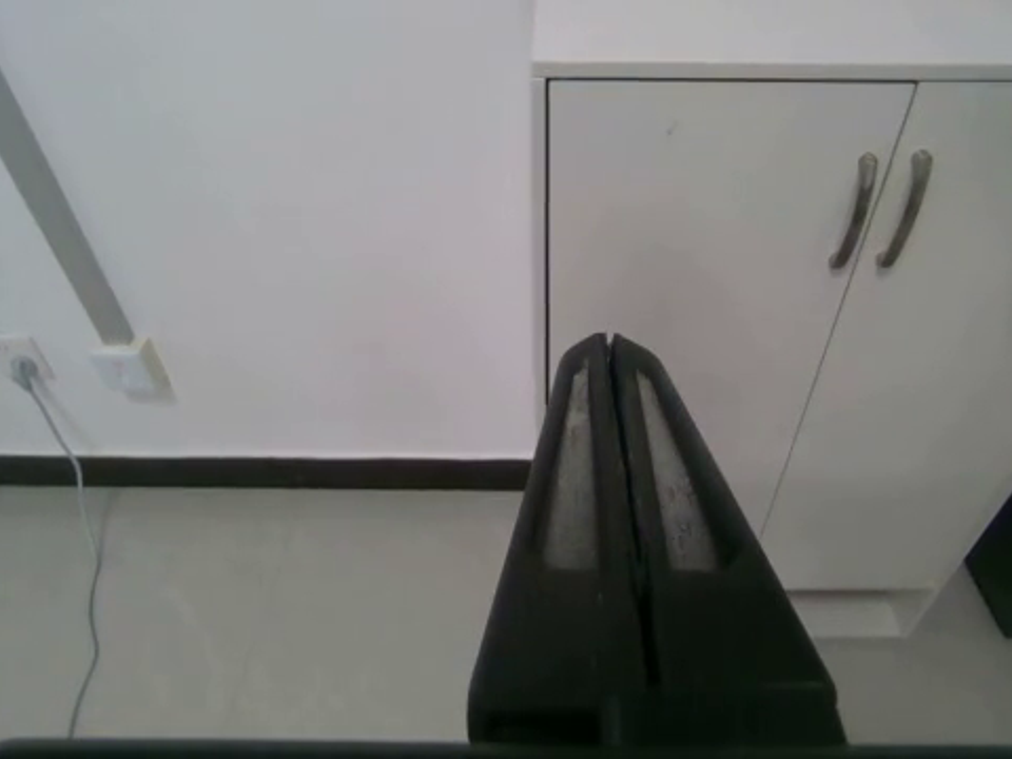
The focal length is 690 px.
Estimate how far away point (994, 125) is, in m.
0.500
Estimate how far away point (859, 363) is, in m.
0.654
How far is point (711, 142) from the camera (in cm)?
50.0
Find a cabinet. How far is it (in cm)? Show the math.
Location: (726, 275)
Endpoints: (549, 307), (838, 307)
Apparent size = 838 - 549 = 289 px
Physical size ≈ 25.5 cm
Distance = focal length * physical size / apparent size = 690 * 25.5 / 289 = 60.9 cm
